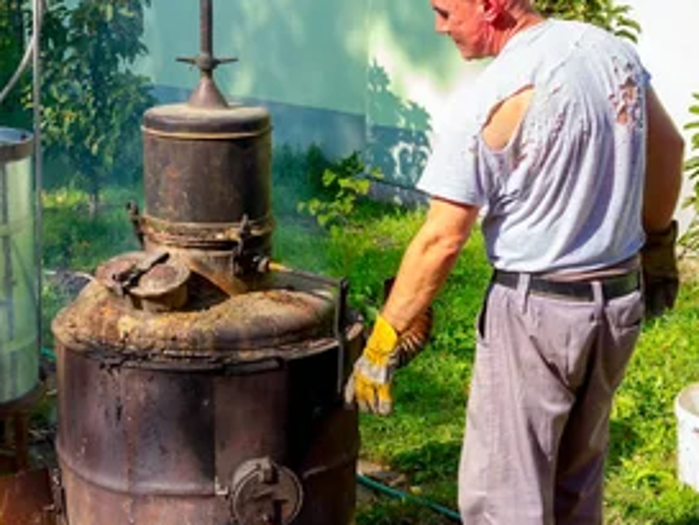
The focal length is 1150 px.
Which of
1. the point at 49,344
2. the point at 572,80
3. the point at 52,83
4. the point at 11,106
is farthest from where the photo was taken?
the point at 11,106

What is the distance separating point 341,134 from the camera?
35.2ft

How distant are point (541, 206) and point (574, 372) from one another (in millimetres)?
517

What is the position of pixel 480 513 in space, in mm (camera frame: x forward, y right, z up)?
(3596, 407, -785)

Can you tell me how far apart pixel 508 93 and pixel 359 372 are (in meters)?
0.93

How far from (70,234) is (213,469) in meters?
4.94

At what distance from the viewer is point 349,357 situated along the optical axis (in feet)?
12.3

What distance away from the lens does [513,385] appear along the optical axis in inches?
136

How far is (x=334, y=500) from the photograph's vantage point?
3803mm

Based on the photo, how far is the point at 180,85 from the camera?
477 inches

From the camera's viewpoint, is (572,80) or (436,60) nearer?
(572,80)

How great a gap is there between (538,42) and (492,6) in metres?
0.18

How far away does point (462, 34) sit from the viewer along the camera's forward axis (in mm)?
3461

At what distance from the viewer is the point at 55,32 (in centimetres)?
861

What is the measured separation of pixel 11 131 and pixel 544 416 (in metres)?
2.78

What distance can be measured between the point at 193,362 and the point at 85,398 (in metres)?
0.45

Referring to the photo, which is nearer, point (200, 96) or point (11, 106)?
point (200, 96)

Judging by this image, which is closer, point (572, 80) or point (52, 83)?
point (572, 80)

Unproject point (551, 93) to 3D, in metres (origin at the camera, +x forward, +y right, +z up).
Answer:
(3.24, 0.57, 0.47)

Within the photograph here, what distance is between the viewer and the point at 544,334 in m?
3.40

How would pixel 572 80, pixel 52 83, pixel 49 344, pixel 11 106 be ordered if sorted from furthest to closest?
pixel 11 106 → pixel 52 83 → pixel 49 344 → pixel 572 80

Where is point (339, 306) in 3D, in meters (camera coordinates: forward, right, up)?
(3.64, -0.03, -0.14)

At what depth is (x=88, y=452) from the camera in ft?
12.2
